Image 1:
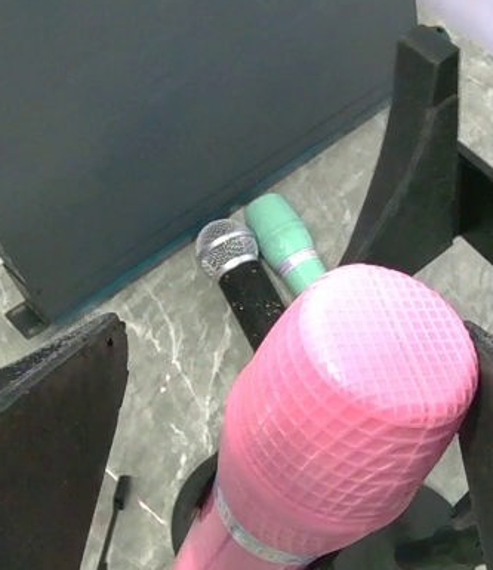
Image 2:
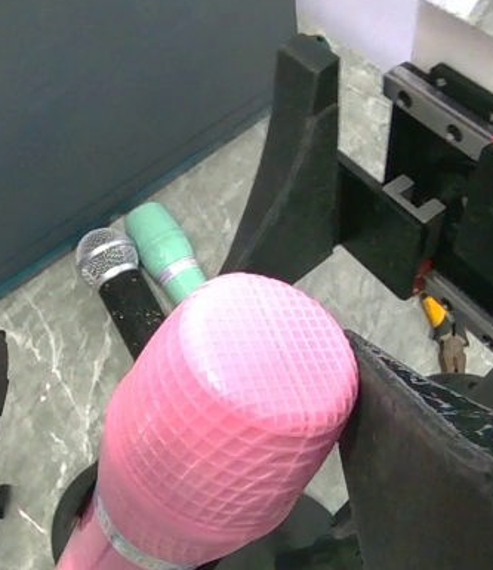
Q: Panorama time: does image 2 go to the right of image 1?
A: yes
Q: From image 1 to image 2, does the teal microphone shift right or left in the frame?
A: left
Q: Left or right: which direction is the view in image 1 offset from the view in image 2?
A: left
